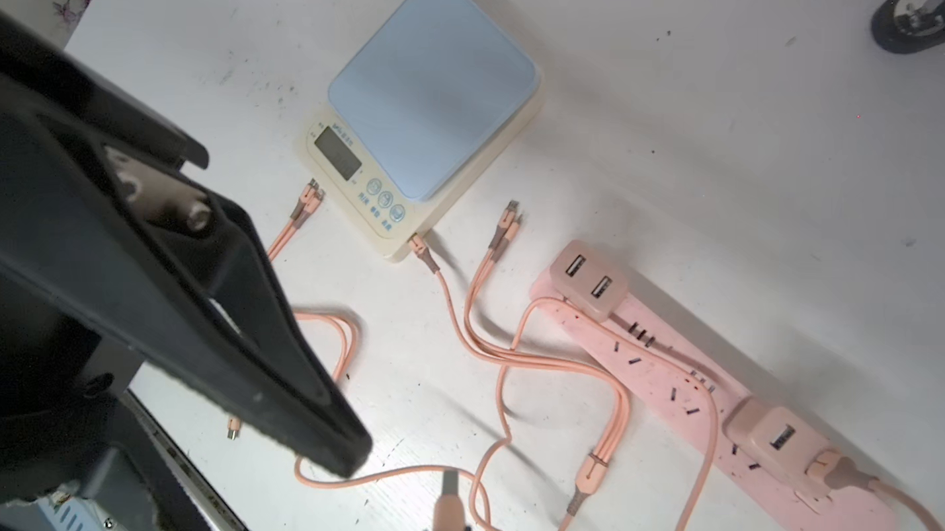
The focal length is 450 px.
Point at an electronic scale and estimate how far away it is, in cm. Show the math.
Location: (424, 123)
Opposite edges: (352, 58), (479, 174)
Size in pixels = sqrt((479 - 352)**2 + (174 - 58)**2) = 172 px
Actual size ~ 13.3 cm
Depth = focal length * actual size / size in pixels = 450 * 13.3 / 172 = 34.8 cm
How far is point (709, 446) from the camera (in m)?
0.261
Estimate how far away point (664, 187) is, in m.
0.309
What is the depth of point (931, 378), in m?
0.259
